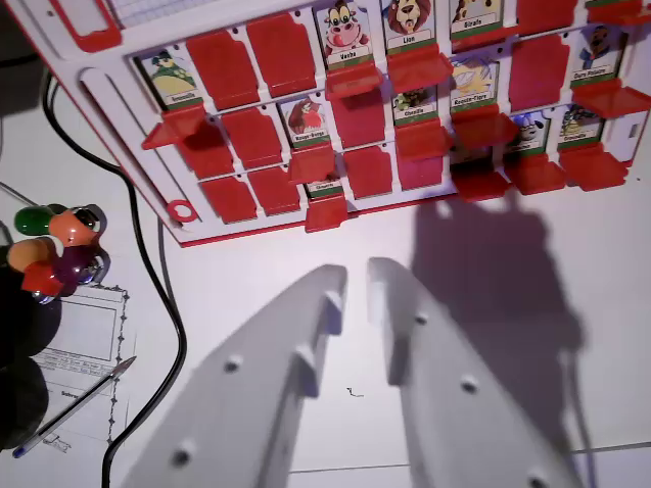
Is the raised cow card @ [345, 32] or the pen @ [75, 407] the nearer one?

The raised cow card

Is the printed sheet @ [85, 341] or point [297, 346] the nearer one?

Point [297, 346]

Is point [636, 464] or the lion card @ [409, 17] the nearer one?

The lion card @ [409, 17]

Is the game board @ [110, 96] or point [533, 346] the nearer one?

The game board @ [110, 96]

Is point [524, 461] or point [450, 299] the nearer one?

Point [524, 461]

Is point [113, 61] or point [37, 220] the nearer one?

Point [113, 61]

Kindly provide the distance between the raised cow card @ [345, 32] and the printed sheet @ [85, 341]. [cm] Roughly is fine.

Approximately 30 centimetres

